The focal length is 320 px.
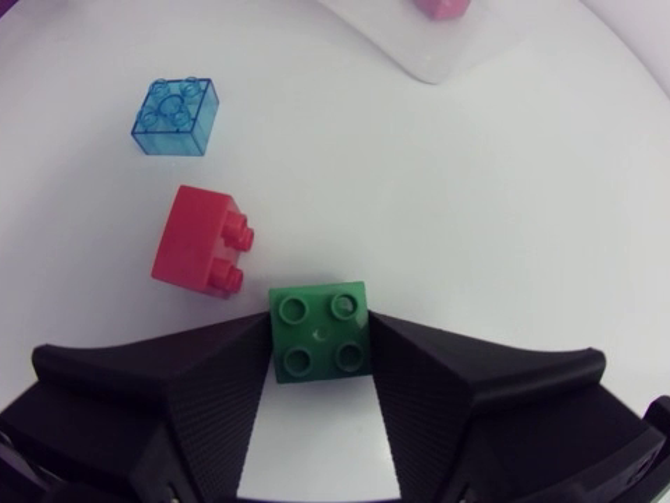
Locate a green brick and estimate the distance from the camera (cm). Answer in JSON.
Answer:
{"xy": [324, 333], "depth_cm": 11.9}

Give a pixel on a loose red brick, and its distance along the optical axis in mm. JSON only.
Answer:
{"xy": [200, 241], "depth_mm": 89}

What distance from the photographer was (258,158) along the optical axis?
131 mm

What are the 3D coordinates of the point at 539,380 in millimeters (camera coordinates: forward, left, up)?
(52, -42, -27)

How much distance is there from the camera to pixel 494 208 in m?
0.137

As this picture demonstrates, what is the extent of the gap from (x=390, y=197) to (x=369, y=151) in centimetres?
2.4

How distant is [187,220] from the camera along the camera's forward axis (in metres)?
0.091

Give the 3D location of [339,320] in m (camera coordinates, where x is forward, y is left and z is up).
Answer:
(0.119, -0.002, -0.026)

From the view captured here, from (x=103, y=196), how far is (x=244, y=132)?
7.6 centimetres

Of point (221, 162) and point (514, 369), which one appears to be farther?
point (221, 162)

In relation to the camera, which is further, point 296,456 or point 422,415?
point 296,456

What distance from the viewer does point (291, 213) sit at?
12.7 cm

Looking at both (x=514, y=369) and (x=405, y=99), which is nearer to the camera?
(x=514, y=369)

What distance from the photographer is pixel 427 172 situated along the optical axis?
0.138 meters

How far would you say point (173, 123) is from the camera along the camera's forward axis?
11.2cm

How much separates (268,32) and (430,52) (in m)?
0.098

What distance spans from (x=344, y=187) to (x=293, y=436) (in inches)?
4.05

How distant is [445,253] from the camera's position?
12.9 cm

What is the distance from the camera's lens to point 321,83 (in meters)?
0.145

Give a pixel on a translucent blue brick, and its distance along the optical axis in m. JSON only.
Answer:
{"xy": [177, 115], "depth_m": 0.113}
